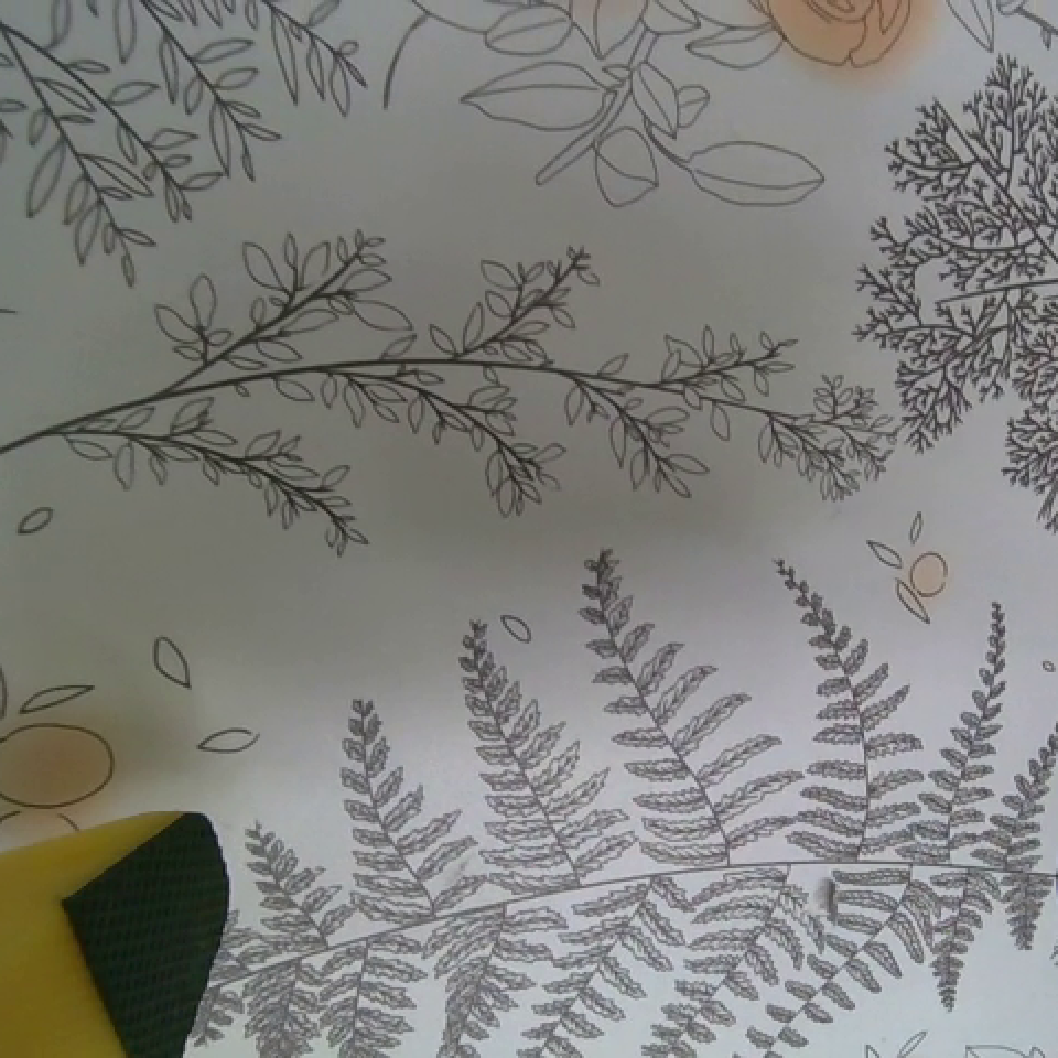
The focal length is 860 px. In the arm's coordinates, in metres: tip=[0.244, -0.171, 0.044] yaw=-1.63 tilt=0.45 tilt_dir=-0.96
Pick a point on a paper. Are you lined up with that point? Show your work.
Paper: pixel (627, 474)
Spot straight below the gripper: (557, 735)
Error right in the picture ≈ 0.011 m
Error up in the picture ≈ 0.037 m
Picture right, in the arm's axes = (cos(yaw), sin(yaw)) = (cos(-1.63), sin(-1.63)) = (-0.059, -0.998)
Picture up, in the arm's axes = (-sin(yaw), cos(yaw)) = (0.998, -0.059)
Move = error right * picture right + error up * picture up = 0.011 * (-0.059, -0.998) + 0.037 * (0.998, -0.059) = (0.036, -0.013) m
New position = tip + move = (0.244, -0.171) + (0.036, -0.013) = (0.280, -0.184) m
Distance to move = sqrt(0.036^2 + (-0.013)^2) = 0.038 m
Lined up (within 0.02 m)? 0.038 >= 0.02, so no
